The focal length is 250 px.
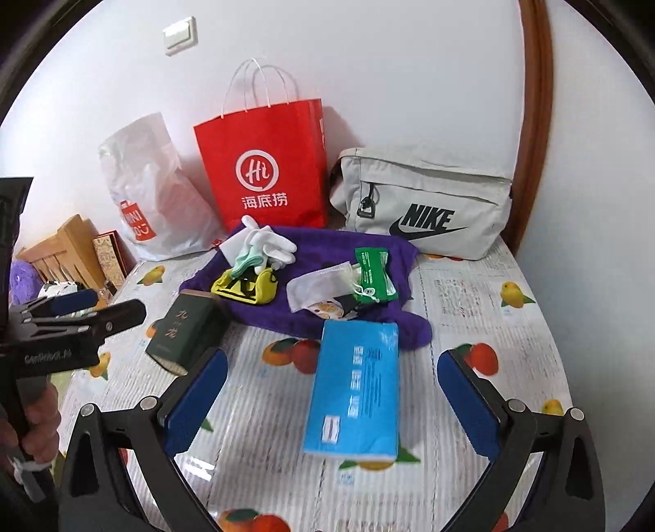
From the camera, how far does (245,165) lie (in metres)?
0.418

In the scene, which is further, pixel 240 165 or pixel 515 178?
pixel 515 178

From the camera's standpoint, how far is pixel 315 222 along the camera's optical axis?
1.643 ft

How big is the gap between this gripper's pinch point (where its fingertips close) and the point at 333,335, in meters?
0.154

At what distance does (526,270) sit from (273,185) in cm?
66.2

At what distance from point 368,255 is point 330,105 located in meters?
0.331

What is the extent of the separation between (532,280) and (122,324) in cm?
76.7

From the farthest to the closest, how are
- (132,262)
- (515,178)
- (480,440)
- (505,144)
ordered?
(132,262) → (515,178) → (505,144) → (480,440)

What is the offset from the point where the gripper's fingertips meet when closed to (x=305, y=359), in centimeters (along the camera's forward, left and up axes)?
(19.3, 3.7, -7.2)

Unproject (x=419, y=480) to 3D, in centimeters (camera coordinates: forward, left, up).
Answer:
(19.4, -9.3, -21.7)

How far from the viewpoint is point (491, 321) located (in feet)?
1.104

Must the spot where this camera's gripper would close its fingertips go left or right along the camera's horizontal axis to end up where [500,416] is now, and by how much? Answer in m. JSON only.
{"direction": "right", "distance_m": 0.054}

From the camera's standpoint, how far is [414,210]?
409mm

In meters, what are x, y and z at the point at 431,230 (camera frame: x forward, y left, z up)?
(0.420, -0.175, 0.084)

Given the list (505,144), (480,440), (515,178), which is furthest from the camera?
(515,178)

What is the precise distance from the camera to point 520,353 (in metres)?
0.287

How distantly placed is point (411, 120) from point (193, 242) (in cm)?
54.1

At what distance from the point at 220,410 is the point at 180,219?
1.238 ft

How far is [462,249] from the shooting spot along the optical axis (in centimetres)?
43.1

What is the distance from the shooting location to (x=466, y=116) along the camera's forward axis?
421 millimetres

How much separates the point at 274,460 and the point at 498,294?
0.423 metres

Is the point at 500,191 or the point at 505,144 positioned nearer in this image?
the point at 500,191

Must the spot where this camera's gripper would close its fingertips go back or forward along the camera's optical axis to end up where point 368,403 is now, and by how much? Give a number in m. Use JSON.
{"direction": "forward", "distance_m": 0.088}

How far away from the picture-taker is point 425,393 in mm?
271

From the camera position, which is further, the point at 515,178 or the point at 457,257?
the point at 515,178

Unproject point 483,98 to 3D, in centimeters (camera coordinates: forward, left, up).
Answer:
(38.1, -33.7, 40.1)

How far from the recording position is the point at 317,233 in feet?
1.565
